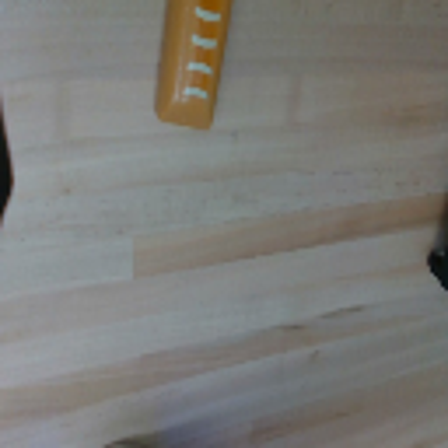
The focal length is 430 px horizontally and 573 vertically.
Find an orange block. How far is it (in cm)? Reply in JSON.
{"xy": [194, 29], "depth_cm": 33.0}
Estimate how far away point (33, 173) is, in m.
0.354
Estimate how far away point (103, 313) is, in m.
0.419
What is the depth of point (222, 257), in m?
0.442
